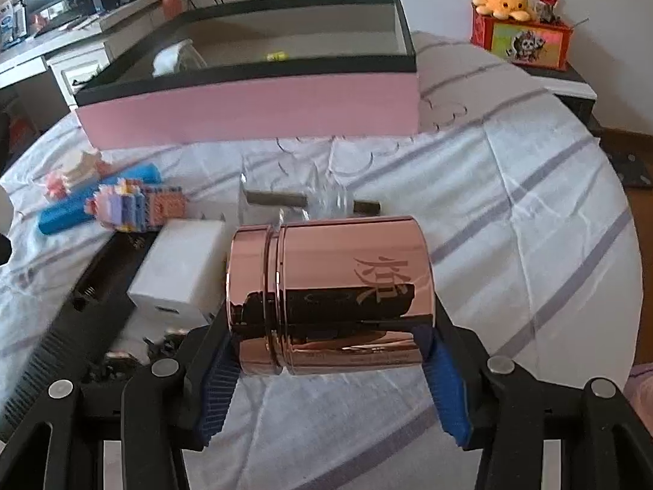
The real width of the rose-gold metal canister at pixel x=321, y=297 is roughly 0.052 m.
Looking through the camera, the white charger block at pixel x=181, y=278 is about 0.152 m away.
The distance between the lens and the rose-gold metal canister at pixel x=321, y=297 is 0.088 m.
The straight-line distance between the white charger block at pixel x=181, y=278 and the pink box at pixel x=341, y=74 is 0.154 m.
